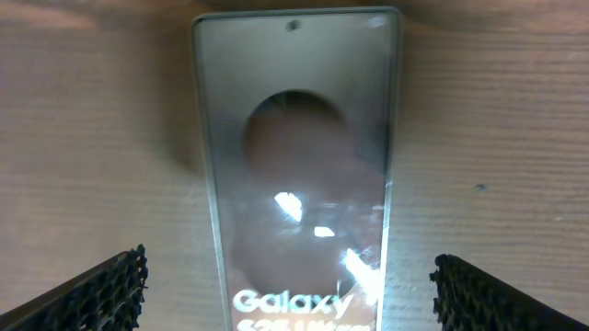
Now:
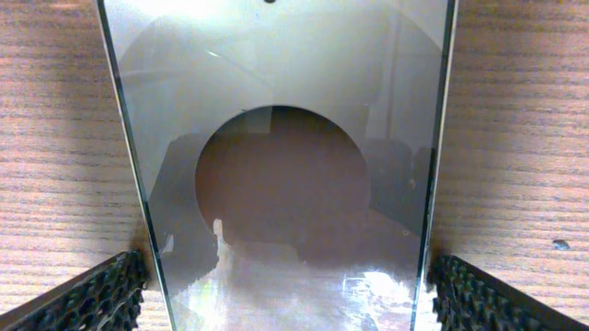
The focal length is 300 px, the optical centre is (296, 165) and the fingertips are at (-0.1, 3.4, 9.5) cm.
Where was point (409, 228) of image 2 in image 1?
[377, 170]
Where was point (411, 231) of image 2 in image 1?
[378, 171]
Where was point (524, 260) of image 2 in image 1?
[457, 200]
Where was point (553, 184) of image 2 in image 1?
[471, 145]
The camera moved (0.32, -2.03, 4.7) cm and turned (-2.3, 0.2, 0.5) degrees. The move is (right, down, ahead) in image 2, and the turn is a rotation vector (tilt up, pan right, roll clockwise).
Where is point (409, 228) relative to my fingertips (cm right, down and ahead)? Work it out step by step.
In image 1: (377, 170)
Lens distortion: small
Without the rotation = (377, 170) rotated by (2.3, -0.2, -0.5) degrees = (376, 157)
Disparity in y = 157 − 228 = -71 px
Pixels from centre = 157 − 165 = -8 px
Depth = (focal length × move down − pixels from centre × move ahead) ÷ disparity = (300 × (-2.03) − (-8) × 4.7) ÷ (-71) = (-609 − (-37.6)) ÷ (-71) = -571.4 ÷ (-71) = 8.0 cm
Right of the camera = (x − centre x) × depth ÷ focal length = (409 − 296) × 8.0 ÷ 300 = 3.0 cm
Down from the camera = (y − centre y) × depth ÷ focal length = (228 − 165) × 8.0 ÷ 300 = 1.7 cm
Offset = (right, down, depth) − fingertips = (3.0, 1.7, 8.0) − (-0.1, 3.4, 9.5) = (3.1, -1.7, -1.5) cm
If I closed now, would that point be between the fingertips? no
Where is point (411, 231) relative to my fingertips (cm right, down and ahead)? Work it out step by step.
In image 1: (378, 171)
Lens distortion: small
Without the rotation = (378, 171) rotated by (2.3, -0.2, -0.5) degrees = (377, 158)
Disparity in y = 158 − 231 = -73 px
Pixels from centre = 158 − 165 = -7 px
Depth = (focal length × move down − pixels from centre × move ahead) ÷ disparity = (300 × (-2.03) − (-7) × 4.7) ÷ (-73) = (-609 − (-32.9)) ÷ (-73) = -576.1 ÷ (-73) = 7.9 cm
Right of the camera = (x − centre x) × depth ÷ focal length = (411 − 296) × 7.9 ÷ 300 = 3.0 cm
Down from the camera = (y − centre y) × depth ÷ focal length = (231 − 165) × 7.9 ÷ 300 = 1.7 cm
Offset = (right, down, depth) − fingertips = (3.0, 1.7, 7.9) − (-0.1, 3.4, 9.5) = (3.1, -1.7, -1.6) cm
If I closed now, would that point be between the fingertips? no
